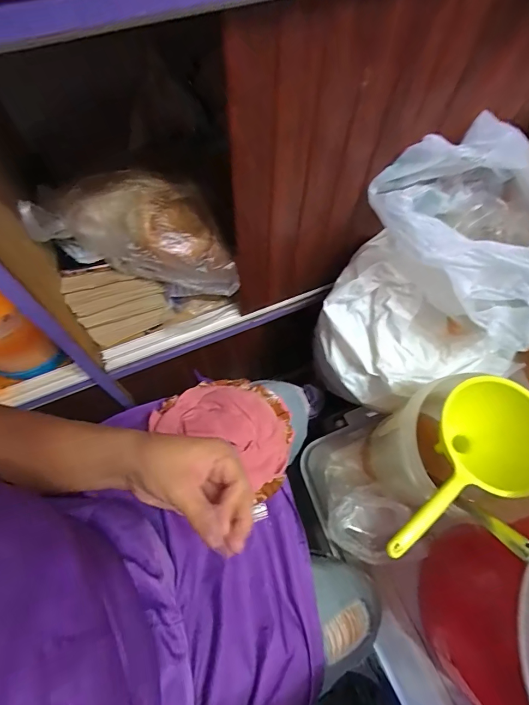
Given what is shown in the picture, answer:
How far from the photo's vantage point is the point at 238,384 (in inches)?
20.51

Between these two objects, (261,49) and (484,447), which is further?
(484,447)

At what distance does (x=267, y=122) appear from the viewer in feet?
1.100

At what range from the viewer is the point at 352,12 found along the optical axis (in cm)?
28.6

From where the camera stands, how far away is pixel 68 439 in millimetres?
326

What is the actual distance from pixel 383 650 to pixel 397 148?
0.685 metres

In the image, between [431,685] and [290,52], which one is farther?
[431,685]

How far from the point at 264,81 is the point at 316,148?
106 mm

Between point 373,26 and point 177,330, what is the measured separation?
42.9 centimetres

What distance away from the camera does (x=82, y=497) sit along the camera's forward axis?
396 mm

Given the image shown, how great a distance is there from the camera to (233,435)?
0.475 metres

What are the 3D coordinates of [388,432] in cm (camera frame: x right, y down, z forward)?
(16.3, 10.6, 51.3)

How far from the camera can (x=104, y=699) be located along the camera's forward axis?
8.42 inches

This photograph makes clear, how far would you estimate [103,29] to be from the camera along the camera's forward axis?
226mm

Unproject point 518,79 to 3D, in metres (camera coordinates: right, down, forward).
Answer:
(0.275, -0.296, 0.420)

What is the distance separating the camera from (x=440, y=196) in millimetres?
471

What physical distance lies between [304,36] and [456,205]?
28.6 centimetres

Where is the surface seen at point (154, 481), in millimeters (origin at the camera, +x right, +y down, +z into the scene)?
(-82, 97, 291)

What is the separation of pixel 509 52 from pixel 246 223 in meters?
0.306

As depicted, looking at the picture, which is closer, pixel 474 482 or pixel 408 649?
pixel 474 482

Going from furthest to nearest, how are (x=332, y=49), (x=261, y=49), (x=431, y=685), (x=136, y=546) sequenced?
(x=431, y=685)
(x=136, y=546)
(x=332, y=49)
(x=261, y=49)

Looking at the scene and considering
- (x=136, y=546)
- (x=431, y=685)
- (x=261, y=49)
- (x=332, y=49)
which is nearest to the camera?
(x=261, y=49)

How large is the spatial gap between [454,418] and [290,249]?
1.009 ft
